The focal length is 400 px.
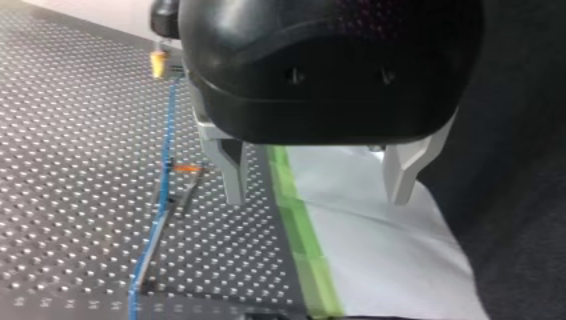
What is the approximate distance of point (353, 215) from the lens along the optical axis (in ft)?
2.260

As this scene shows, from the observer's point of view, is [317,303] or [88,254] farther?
[317,303]

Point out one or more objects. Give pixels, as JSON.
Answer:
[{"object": "blue cable", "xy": [164, 175]}, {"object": "small orange-tipped clip", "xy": [187, 168]}]

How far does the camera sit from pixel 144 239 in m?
0.466

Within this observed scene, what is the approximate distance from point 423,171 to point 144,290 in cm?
69.2

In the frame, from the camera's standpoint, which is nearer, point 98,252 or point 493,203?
point 98,252

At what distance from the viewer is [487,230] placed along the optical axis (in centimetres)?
72.9

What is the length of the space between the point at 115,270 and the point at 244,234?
0.561ft

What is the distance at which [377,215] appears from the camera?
72.7 centimetres

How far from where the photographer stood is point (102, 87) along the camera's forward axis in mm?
670

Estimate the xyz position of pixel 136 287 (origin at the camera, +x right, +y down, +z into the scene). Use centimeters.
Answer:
(-15.2, 11.6, 41.0)

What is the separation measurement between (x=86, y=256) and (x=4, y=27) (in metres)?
0.510

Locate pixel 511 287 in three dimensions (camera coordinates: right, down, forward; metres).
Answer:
(0.348, 0.178, 0.631)

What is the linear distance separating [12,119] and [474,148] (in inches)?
30.90

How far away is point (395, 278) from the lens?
60.8 cm

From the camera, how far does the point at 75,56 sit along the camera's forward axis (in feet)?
2.329

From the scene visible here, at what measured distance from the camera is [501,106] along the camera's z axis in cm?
77.2

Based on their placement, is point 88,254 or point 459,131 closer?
point 88,254
